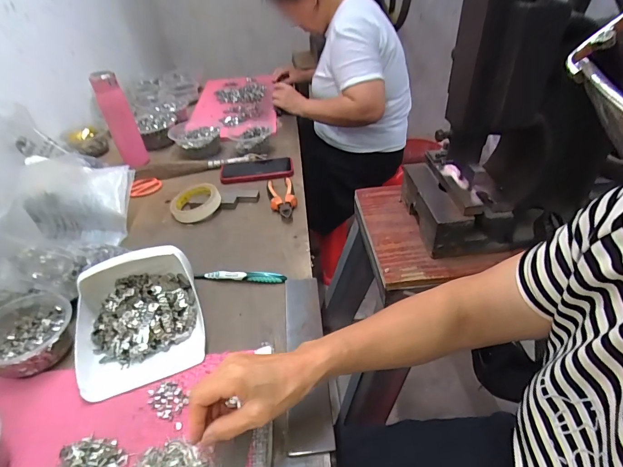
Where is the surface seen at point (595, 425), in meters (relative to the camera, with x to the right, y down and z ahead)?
(0.202, 0.137, 0.259)

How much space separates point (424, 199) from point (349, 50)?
0.569 metres

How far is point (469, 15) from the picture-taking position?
0.538m

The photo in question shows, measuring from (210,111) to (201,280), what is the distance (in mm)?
724

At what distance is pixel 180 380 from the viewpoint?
1.439 ft

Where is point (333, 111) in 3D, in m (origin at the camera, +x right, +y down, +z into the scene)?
(0.062, -0.341, 1.018)

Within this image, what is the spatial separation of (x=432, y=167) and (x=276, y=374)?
533mm

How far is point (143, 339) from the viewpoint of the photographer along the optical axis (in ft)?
1.542

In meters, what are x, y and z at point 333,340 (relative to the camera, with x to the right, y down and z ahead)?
(0.024, 0.114, 0.389)

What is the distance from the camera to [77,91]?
3.441 ft

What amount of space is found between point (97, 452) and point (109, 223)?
421 mm

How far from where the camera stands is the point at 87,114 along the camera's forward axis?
1077mm

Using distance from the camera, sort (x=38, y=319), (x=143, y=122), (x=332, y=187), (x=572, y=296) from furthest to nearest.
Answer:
1. (x=332, y=187)
2. (x=143, y=122)
3. (x=38, y=319)
4. (x=572, y=296)

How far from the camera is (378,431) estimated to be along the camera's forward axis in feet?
1.717

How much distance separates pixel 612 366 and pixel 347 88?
920mm

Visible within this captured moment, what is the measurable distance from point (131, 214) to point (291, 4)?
855 mm

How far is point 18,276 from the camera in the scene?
487 millimetres

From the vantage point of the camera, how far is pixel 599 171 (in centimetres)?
61.8

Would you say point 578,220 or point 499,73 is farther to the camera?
point 499,73

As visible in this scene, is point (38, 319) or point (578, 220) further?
point (38, 319)

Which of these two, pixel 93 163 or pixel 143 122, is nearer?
pixel 93 163

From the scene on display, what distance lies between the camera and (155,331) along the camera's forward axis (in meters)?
0.478

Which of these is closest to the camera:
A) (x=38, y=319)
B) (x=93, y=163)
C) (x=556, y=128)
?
(x=38, y=319)
